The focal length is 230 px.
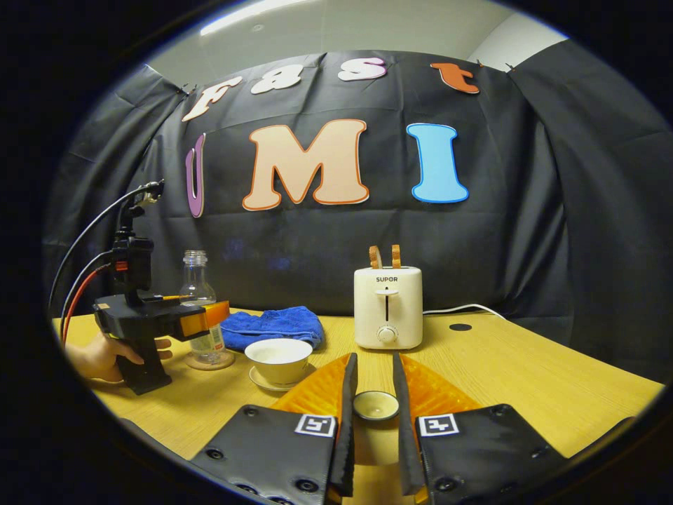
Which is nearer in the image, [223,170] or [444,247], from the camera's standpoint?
[444,247]

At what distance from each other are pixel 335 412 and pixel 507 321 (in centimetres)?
56.9

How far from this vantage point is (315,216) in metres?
0.624

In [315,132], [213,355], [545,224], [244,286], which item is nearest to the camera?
[213,355]

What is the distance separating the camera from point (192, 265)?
0.987 ft

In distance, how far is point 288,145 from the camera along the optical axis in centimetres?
62.5

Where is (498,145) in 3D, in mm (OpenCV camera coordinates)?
(501, -408, 500)

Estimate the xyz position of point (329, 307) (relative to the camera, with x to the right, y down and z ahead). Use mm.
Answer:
(-24, 189, 660)

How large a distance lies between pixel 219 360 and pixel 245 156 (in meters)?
0.672

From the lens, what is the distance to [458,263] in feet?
1.794

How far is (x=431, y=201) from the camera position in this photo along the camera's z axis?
562 mm

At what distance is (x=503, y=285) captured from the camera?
20.17 inches

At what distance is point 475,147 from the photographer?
0.525 m

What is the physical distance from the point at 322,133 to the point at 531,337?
0.832 m

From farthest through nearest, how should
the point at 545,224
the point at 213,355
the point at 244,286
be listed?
the point at 244,286 > the point at 545,224 > the point at 213,355

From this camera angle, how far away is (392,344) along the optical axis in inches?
14.24

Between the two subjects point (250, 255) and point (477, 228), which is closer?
point (477, 228)

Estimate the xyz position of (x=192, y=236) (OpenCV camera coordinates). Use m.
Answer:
(-0.544, -0.072, 0.707)

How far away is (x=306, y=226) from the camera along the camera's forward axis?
0.632 meters

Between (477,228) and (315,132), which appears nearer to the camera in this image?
(477,228)

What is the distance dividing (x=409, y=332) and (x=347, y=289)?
0.299 meters

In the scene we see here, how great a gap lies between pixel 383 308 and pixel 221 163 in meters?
0.752

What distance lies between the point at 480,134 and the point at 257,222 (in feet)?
2.585
